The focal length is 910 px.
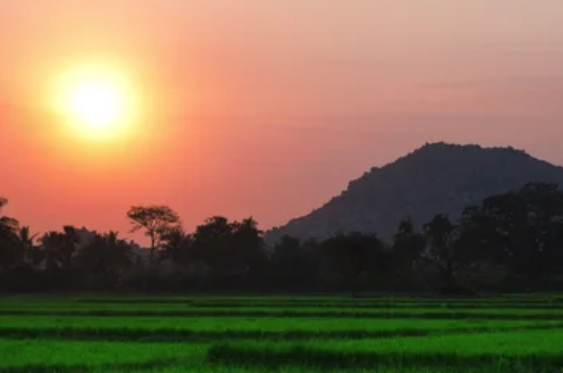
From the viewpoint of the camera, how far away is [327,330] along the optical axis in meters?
29.7

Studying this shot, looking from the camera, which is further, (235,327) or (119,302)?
(119,302)

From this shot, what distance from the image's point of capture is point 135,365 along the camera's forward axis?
66.0ft

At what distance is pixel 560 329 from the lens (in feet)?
96.9

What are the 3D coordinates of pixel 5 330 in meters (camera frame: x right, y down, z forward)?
(-9.63, 5.06, 32.75)

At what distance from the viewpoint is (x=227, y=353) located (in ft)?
71.6

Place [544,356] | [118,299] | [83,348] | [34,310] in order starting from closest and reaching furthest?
[544,356], [83,348], [34,310], [118,299]

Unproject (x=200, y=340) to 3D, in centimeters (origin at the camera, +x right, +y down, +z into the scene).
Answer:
(-250, 479, 2862)

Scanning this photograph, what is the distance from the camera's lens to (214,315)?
142 feet

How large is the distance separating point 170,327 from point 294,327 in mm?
4336

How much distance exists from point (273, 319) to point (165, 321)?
4264 mm

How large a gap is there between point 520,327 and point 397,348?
11.3 m

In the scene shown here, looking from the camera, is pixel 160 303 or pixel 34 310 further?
pixel 160 303

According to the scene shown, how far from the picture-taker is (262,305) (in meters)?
52.7

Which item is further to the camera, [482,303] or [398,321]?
[482,303]

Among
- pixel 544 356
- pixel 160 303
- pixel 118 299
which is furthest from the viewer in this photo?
pixel 118 299

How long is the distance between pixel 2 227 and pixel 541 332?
54.1 metres

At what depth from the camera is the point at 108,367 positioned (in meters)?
19.7

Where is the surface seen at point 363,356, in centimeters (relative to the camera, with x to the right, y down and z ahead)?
(189, 390, 2085)

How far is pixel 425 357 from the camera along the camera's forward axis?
20.5 metres

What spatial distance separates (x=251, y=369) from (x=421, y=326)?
15.8 m

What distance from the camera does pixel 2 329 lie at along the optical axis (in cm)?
3297

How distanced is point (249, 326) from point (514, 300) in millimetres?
33808
